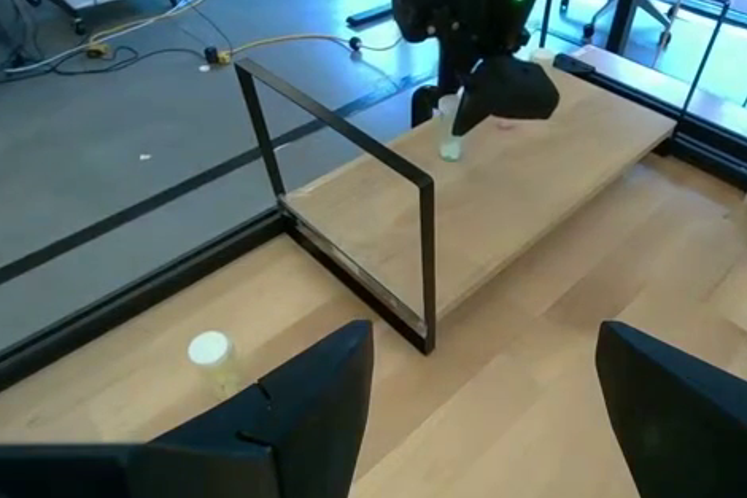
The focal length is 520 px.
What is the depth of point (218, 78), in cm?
237.3
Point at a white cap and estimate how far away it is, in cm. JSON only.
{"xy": [212, 344], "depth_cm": 35.1}
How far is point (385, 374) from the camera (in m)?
0.410
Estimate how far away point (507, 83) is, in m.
0.377
